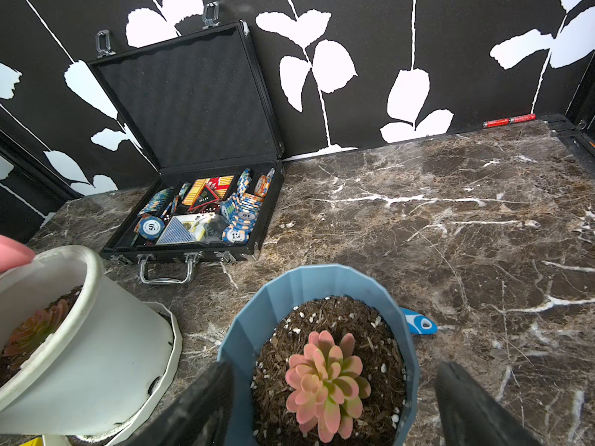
pointing at the white pot at 81,384: required horizontal and vertical move
(Unit: centimeters) A rough figure will do. Answer: 23 left, 13 down
Quick one: is the blue pot at 308,283 leftward of the tool tip? Answer: yep
What is the pale succulent at 323,376's position relative to the fingertips, in the tool frame, in centimeters? A rough figure will do. Answer: 1 left, 8 down, 5 forward
remaining fingertip advance to the blue pot at 308,283, in centimeters? A rough figure will do. Number only. Answer: 11
After a 11 cm push forward along its pointing axis, is the end effector still shy of the white pot at 81,384? Answer: nope
